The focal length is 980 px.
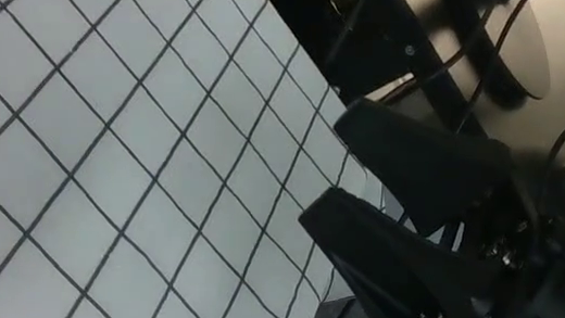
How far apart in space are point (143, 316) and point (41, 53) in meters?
0.144

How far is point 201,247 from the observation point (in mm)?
538

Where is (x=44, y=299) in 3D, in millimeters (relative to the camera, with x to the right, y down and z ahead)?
(-108, 63, 439)

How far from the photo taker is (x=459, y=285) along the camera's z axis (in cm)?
36.0

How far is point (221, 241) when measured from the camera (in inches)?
21.79

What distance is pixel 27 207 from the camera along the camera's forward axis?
0.453 meters

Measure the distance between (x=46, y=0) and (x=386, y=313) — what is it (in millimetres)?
262

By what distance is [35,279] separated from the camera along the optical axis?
43.8 centimetres

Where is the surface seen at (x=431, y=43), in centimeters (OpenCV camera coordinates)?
(12.1, -9.3, 80.2)

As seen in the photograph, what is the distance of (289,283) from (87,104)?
16.4 centimetres

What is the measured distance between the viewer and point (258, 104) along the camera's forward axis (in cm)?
64.5

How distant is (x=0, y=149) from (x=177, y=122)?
5.26 inches

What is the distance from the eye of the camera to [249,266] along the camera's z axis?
22.11 inches

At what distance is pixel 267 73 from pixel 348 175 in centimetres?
9.5

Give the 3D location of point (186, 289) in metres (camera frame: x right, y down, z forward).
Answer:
(-0.051, 0.069, 0.515)

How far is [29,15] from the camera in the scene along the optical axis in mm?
506

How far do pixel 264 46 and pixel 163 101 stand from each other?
0.134m

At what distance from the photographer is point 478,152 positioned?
429 mm
